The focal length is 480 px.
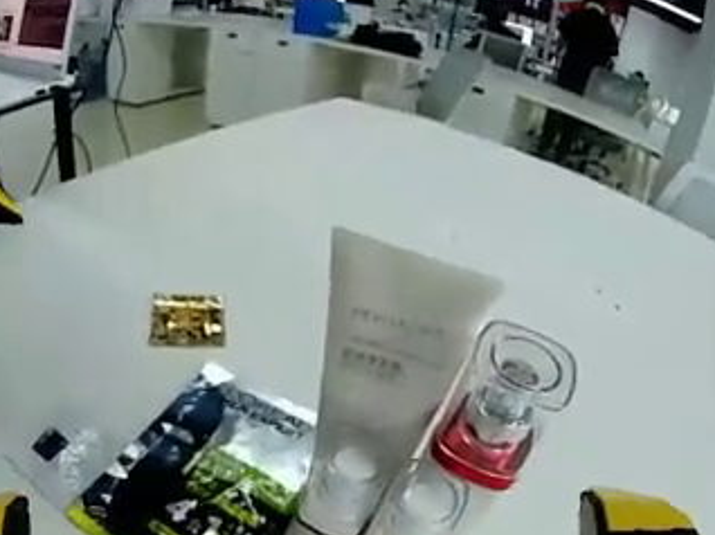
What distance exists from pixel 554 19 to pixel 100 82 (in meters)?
4.279

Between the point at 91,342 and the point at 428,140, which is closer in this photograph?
the point at 91,342

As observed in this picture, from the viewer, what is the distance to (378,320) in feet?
0.550

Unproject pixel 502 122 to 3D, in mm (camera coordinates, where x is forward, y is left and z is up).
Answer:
(2227, -731, 721)

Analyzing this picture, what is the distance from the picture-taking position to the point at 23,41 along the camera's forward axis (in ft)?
1.860

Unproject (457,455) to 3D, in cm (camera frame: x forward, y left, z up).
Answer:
(16.4, -3.8, -6.8)

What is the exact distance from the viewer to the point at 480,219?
668 mm

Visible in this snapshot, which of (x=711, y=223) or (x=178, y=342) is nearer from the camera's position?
(x=178, y=342)

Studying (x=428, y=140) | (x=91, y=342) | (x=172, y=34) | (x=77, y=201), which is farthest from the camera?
(x=172, y=34)

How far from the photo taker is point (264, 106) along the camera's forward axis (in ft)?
8.890

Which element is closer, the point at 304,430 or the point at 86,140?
the point at 304,430

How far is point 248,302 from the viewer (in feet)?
1.381

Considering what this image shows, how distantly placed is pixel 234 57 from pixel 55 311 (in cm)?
270.2

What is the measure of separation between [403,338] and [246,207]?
44.7 cm

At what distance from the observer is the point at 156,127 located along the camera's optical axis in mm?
2925

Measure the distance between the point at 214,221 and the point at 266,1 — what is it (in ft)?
14.127

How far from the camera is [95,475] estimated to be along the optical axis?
0.243 meters

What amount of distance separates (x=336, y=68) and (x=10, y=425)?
274.7 cm

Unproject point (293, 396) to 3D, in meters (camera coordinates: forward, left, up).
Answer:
(0.335, 0.046, -0.094)

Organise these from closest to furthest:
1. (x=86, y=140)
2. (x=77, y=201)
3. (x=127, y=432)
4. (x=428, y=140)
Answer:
(x=127, y=432) → (x=77, y=201) → (x=428, y=140) → (x=86, y=140)

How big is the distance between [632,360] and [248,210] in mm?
479

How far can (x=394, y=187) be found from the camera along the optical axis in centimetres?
70.8

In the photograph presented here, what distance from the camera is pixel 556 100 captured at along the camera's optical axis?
2291 mm
